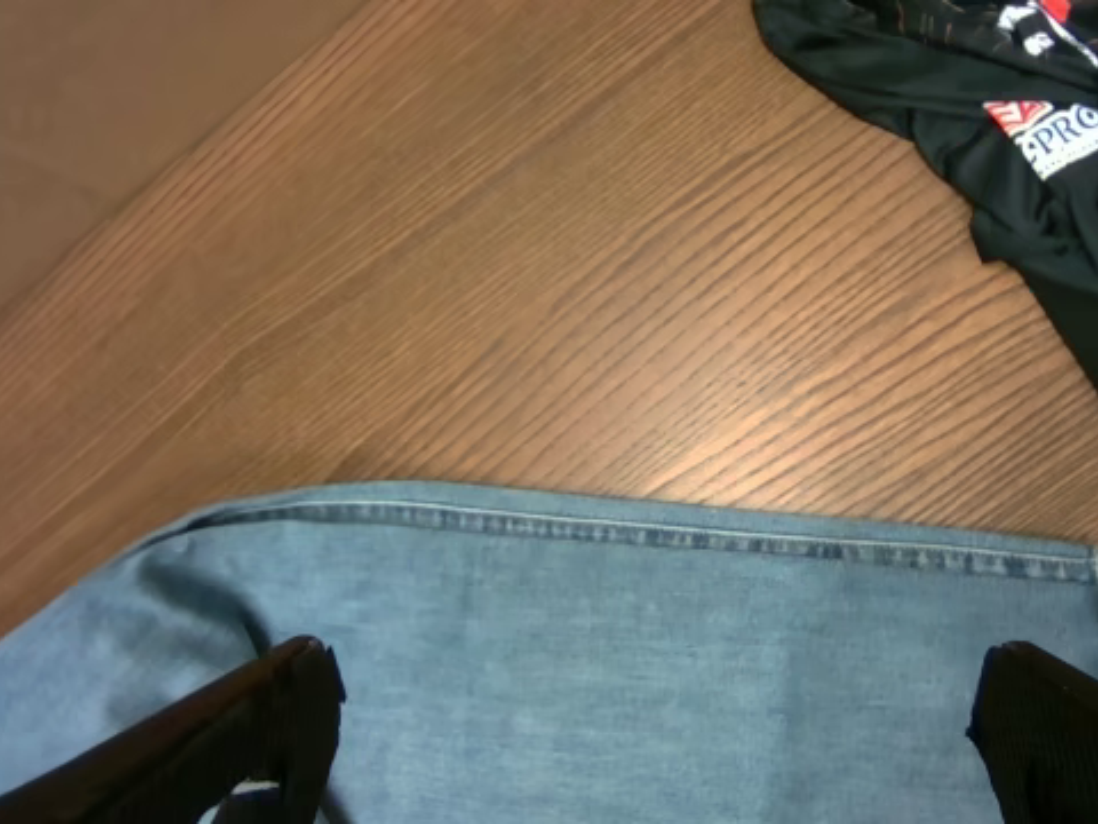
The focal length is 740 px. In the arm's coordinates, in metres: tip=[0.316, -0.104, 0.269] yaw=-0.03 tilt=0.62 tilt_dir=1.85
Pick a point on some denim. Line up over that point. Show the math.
Denim: pixel (625, 660)
Spot straight below the gripper: (781, 570)
Gap right in the image ≈ -0.079 m
Gap up in the image ≈ -0.046 m
Image right, in the arm's axes = (cos(yaw), sin(yaw)) = (cos(-0.03), sin(-0.03)) = (1.000, -0.030)
Image up, in the arm's axes = (-sin(yaw), cos(yaw)) = (0.030, 1.000)
Move = gap right × image right + gap up × image up = -0.079 × (1.000, -0.030) + (-0.046) × (0.030, 1.000) = (-0.080, -0.044) m
Goal = tip + move = (0.316, -0.104) + (-0.080, -0.044) = (0.236, -0.148) m
Distance to move = √((-0.080)² + (-0.044)²) = 0.091 m
Lined up to begin with (within 0.02 m)? 0.091 ≥ 0.02, so no
